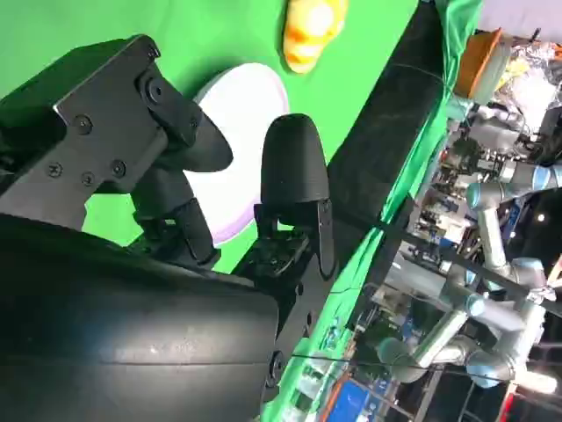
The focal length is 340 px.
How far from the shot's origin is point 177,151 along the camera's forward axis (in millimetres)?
114

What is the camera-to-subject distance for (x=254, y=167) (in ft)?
1.332

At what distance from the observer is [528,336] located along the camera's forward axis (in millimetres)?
1077

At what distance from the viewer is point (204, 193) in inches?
13.83
